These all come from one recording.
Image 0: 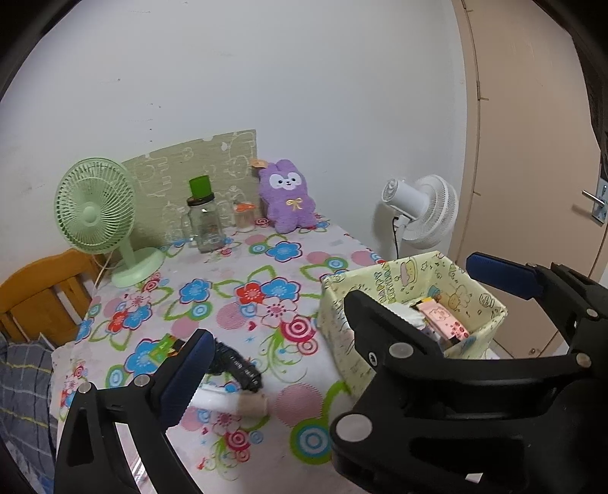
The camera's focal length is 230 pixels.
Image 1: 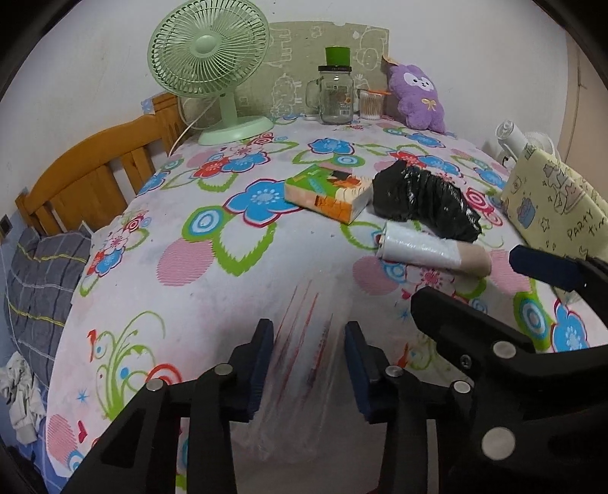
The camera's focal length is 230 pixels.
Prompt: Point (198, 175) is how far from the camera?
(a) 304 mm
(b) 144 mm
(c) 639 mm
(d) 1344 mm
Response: a

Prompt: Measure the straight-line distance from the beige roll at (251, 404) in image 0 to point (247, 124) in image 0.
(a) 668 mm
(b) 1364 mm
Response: a

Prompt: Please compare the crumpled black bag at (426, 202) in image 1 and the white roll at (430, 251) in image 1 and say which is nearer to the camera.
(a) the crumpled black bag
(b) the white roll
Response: b

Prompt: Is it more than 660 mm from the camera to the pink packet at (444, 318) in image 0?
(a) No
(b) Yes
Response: a

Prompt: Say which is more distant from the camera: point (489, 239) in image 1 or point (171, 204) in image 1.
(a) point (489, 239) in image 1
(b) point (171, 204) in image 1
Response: b

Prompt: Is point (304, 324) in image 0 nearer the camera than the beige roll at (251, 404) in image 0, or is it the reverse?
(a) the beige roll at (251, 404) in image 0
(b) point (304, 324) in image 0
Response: a

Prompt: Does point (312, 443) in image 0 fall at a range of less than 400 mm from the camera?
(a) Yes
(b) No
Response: a

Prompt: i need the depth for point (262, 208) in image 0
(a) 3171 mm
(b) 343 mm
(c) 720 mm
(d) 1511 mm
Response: c

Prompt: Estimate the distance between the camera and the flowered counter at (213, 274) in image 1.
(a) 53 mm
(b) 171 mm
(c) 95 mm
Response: b

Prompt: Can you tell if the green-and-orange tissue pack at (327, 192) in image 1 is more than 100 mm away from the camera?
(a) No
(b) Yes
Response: b

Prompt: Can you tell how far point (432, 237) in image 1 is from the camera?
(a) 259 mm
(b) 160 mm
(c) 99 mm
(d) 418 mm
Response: b

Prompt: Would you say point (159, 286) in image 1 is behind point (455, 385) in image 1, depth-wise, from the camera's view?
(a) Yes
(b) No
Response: a

